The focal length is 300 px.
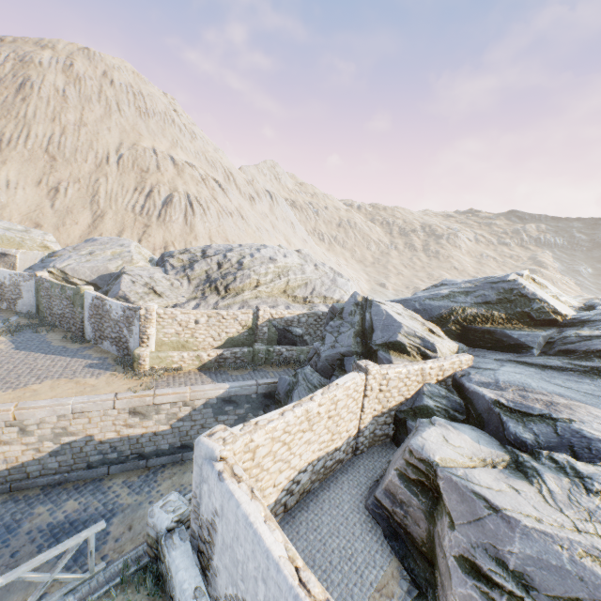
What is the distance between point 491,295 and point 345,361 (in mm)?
9205

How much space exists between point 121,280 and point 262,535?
20.5m

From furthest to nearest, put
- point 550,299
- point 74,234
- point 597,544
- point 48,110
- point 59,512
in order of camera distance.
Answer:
point 48,110, point 74,234, point 550,299, point 59,512, point 597,544

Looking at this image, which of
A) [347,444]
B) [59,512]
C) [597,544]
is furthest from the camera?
[59,512]

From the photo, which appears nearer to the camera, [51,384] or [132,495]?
[132,495]

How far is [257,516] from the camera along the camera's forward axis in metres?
4.43

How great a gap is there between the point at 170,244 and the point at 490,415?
45403 millimetres

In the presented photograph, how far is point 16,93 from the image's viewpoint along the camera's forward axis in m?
54.0

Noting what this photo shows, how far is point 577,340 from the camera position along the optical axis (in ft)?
42.3

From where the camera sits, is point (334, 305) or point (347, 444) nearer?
point (347, 444)

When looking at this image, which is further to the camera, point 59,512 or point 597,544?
point 59,512

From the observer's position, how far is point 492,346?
15.0 m

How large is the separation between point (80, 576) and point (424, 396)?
424 inches

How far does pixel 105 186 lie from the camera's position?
49.7 m

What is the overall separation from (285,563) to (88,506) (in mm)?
11359

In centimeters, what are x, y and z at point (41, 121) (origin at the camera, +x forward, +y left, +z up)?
(5262, 4531, 3133)

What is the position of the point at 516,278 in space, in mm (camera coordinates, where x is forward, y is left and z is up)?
(16000, -11525, 1175)

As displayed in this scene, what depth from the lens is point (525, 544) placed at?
4602 mm

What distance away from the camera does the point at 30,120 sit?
169ft

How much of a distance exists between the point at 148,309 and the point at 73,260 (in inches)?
532

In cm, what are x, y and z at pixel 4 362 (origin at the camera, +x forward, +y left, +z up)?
(1442, 1422, -295)

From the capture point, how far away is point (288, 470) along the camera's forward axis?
299 inches

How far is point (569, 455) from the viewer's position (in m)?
7.70
